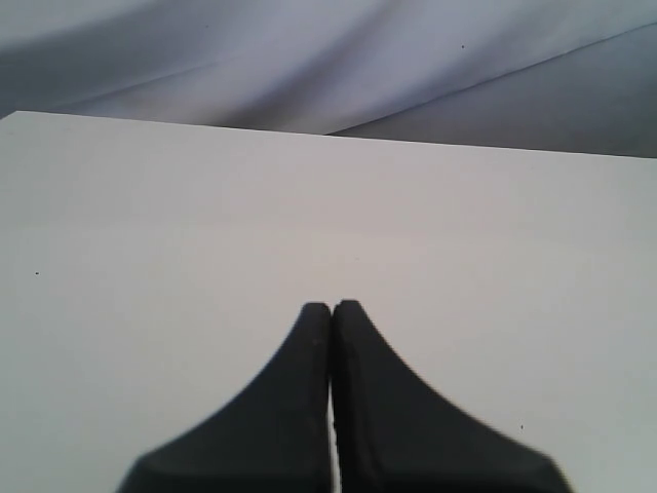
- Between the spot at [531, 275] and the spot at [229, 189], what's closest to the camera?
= spot at [531, 275]
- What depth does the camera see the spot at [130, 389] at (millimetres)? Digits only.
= 334
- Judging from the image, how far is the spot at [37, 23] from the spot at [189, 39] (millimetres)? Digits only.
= 254
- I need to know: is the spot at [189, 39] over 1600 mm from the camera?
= no
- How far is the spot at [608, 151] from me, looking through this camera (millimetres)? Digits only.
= 950
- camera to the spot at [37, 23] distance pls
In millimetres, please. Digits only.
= 870
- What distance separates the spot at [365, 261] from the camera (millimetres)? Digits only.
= 459
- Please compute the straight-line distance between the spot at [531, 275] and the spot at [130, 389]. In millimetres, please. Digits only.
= 336
